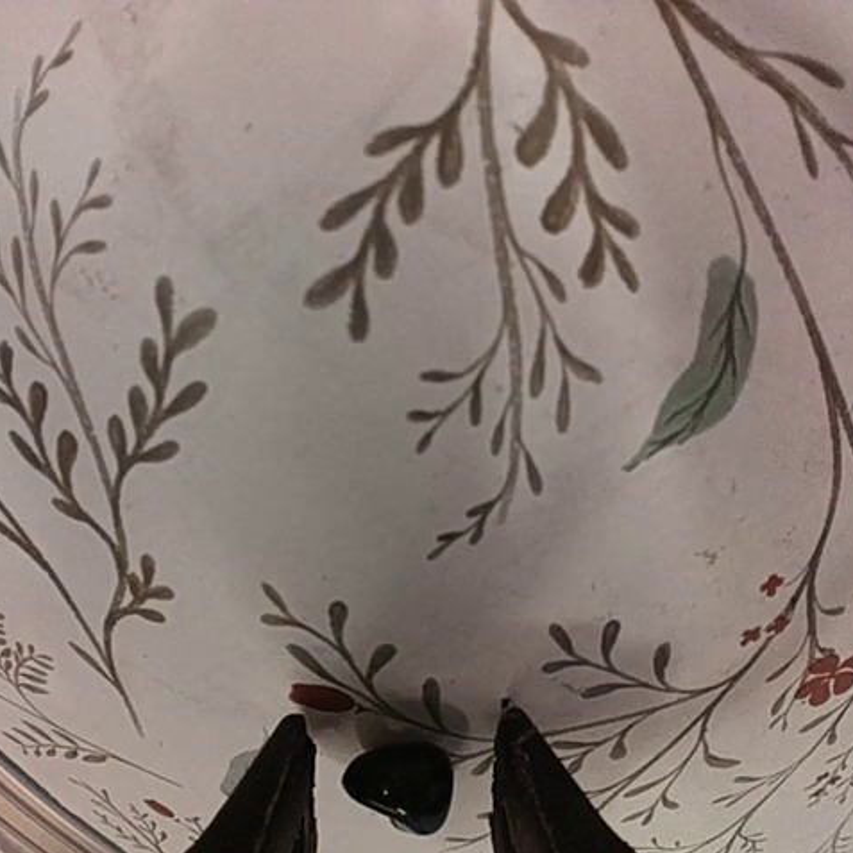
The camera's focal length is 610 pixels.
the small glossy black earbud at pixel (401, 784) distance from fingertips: 0.8 cm
